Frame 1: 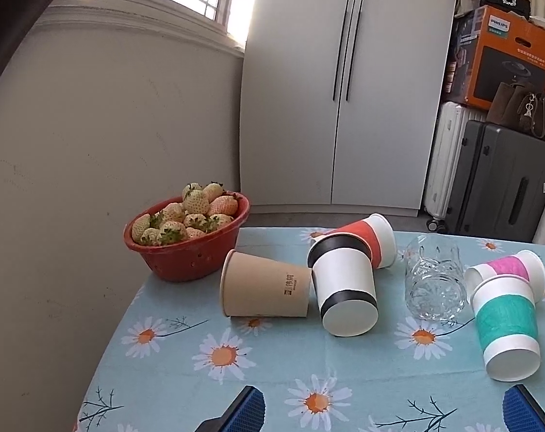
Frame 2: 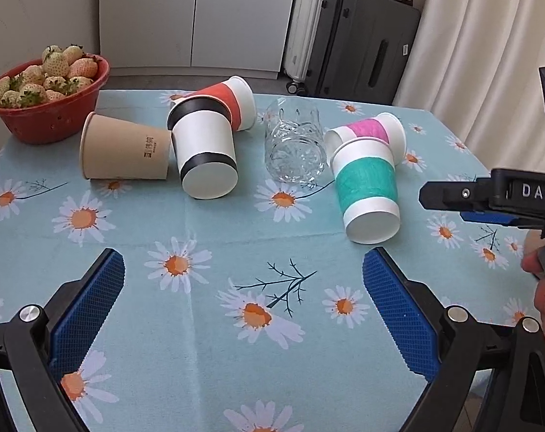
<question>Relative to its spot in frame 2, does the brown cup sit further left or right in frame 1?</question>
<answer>right</answer>
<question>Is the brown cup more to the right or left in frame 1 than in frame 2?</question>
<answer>right</answer>
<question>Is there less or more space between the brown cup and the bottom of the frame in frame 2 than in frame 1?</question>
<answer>more</answer>
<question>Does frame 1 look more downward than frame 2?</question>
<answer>no</answer>
